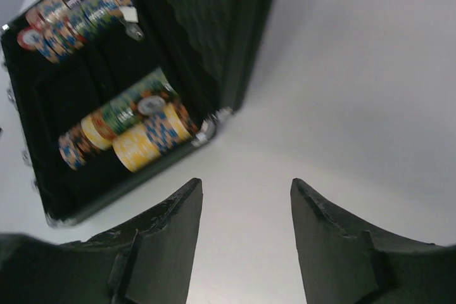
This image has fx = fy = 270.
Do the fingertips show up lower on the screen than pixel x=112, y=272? No.
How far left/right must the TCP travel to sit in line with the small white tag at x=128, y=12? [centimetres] Left: 14.1 centimetres.
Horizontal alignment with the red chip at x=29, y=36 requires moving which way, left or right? Left.
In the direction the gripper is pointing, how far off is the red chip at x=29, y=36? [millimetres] About 264 millimetres.
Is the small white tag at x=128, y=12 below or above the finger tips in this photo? Above.
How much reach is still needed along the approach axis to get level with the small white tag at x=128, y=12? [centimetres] About 25.2 centimetres.
